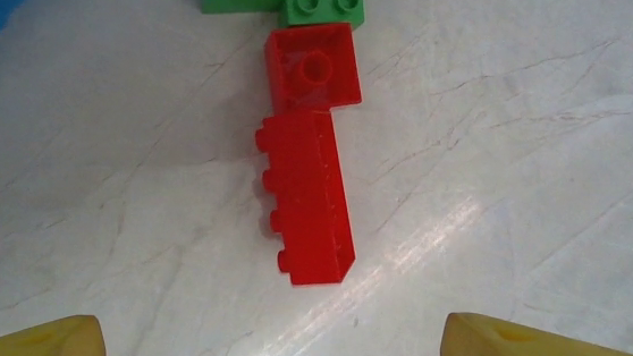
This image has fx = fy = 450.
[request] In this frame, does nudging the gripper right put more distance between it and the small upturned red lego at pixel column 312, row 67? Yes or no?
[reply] no
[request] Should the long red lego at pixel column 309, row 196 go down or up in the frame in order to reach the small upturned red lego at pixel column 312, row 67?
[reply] up
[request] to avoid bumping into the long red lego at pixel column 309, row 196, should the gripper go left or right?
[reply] left
